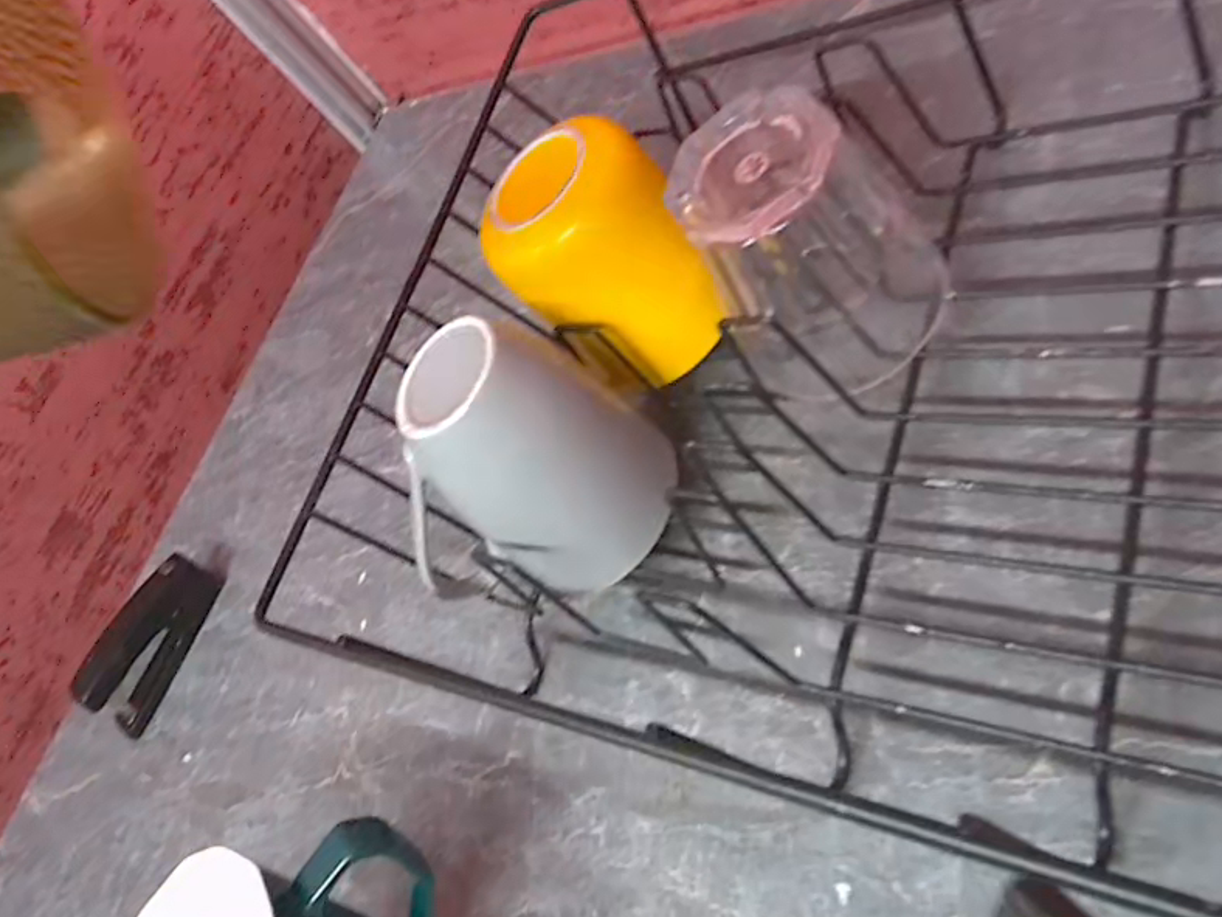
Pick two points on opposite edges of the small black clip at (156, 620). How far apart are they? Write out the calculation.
True size ≈ 10.2 cm
Opposite edges: (106, 711), (191, 560)
Size in the image = √((191 - 106)² + (711 - 560)²) = 173 px
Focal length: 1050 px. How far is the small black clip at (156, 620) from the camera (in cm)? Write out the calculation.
Distance = focal length × true size / size in the image = 1050 × 10.2 / 173 = 61.9 cm
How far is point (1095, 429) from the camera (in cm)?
36.9
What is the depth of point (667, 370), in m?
0.463
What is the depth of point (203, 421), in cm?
85.6
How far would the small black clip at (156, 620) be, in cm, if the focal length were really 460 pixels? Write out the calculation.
Distance = focal length × true size / size in the image = 460 × 10.2 / 173 = 27.1 cm
